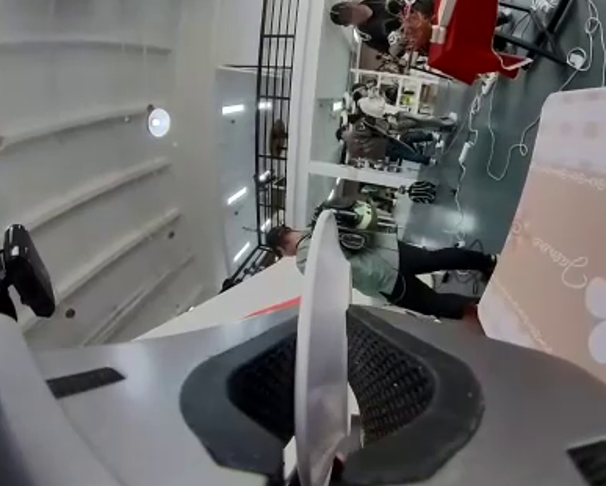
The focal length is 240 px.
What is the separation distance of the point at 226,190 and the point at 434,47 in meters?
7.561

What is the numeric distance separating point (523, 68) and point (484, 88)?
2.254ft

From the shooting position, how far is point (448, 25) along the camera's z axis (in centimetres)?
71.0

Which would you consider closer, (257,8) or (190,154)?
(257,8)

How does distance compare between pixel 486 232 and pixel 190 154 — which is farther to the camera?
pixel 190 154

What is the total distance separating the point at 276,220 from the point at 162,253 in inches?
135.57

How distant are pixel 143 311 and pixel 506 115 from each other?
329.73 inches

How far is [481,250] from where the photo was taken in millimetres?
1631

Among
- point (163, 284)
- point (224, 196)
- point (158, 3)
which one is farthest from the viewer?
point (224, 196)

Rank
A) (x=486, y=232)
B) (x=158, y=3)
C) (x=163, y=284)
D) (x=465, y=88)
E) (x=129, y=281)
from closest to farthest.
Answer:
(x=486, y=232)
(x=465, y=88)
(x=158, y=3)
(x=129, y=281)
(x=163, y=284)

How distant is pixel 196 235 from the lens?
24.749 feet

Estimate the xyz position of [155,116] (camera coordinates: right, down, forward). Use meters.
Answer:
(-2.834, -2.182, 3.711)

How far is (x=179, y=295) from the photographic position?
755.7 centimetres

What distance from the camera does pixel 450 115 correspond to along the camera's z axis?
2.586 metres

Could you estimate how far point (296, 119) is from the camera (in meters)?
4.368

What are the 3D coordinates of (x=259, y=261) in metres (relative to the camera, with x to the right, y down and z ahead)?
(-1.203, 0.507, 6.624)

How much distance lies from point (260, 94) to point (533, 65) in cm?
509.1

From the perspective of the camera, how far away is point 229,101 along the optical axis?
612.7 cm

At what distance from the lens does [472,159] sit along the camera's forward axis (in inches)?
75.10

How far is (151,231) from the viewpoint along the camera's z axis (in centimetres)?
586.5

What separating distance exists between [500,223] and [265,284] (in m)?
2.862

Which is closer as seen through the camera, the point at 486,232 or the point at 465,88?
the point at 486,232

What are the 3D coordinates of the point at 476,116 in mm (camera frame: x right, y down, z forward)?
(1756, -1219, 1764)
